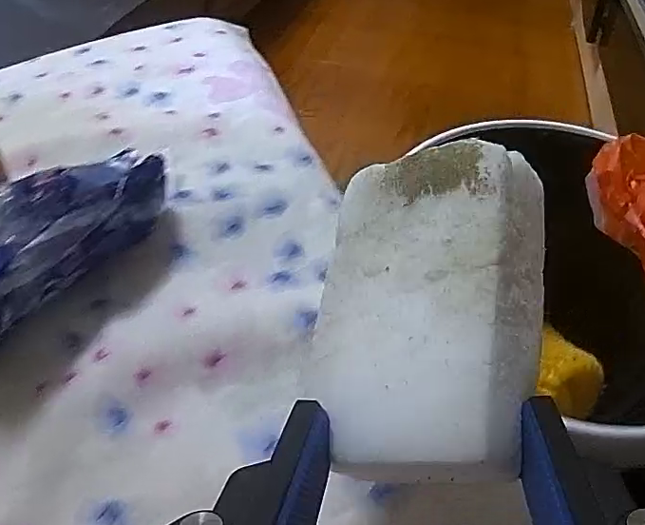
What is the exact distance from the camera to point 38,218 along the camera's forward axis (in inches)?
6.97

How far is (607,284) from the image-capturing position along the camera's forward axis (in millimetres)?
352

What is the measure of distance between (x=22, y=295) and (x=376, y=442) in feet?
0.40

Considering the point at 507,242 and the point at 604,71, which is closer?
the point at 507,242

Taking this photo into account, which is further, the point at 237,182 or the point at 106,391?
the point at 237,182

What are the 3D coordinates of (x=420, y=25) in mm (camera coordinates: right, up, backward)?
(236, 613, -1454)

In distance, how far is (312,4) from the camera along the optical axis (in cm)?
151.2

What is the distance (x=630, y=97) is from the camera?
882 mm

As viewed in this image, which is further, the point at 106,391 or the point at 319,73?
the point at 319,73

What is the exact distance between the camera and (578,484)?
8.2 cm

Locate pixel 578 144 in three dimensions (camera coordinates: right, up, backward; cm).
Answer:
(14.2, 6.8, -31.2)

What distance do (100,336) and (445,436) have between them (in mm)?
132

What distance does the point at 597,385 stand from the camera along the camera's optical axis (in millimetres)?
350

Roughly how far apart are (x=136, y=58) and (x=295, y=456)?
0.29 metres

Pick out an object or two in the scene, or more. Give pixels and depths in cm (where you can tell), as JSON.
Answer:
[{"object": "round black bin", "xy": [644, 437]}, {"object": "blue wrapper", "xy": [36, 247], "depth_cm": 17.5}, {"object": "dotted bedspread", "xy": [36, 471], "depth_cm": 16.2}, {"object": "dirty white sponge block", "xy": [430, 314], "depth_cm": 12.2}]

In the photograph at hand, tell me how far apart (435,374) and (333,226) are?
130 millimetres

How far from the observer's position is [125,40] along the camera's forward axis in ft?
1.14

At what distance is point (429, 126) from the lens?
1123 mm
